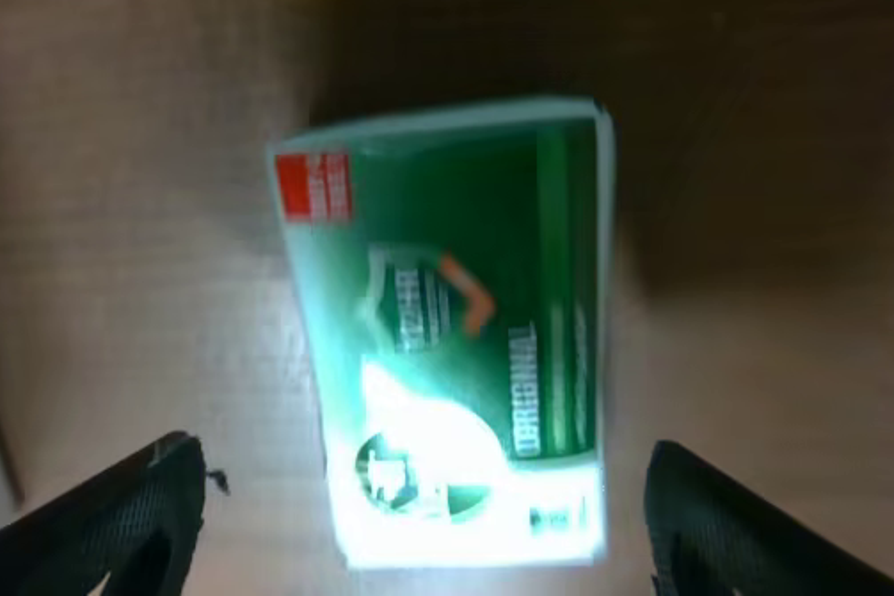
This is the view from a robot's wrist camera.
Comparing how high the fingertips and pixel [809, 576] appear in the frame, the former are higher.
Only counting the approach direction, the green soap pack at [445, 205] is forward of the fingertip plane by 13 mm.
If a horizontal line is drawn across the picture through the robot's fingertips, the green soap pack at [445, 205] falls above it.
